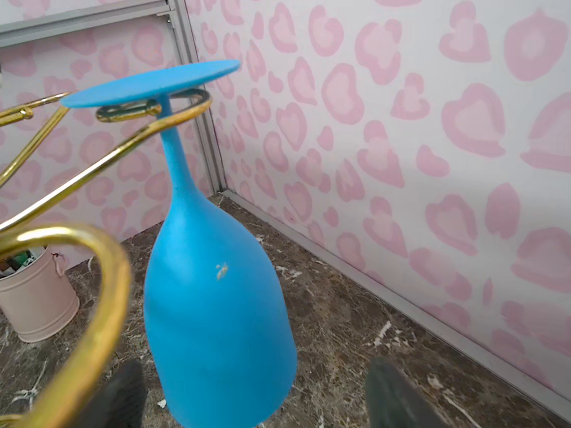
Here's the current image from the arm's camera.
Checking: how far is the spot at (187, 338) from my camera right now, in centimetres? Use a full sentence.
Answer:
The spot at (187, 338) is at a depth of 16.8 cm.
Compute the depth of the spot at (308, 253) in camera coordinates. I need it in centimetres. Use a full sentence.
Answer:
The range from the camera to the spot at (308, 253) is 57.5 cm.
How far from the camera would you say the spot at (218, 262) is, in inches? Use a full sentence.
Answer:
The spot at (218, 262) has a depth from the camera of 6.5 in.
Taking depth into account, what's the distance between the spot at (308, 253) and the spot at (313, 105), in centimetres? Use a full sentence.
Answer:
The distance separating the spot at (308, 253) and the spot at (313, 105) is roughly 22.4 cm.
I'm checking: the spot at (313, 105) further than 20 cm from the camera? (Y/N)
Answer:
Y.
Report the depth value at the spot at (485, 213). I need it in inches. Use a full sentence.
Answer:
In camera coordinates, the spot at (485, 213) has a depth of 14.3 in.
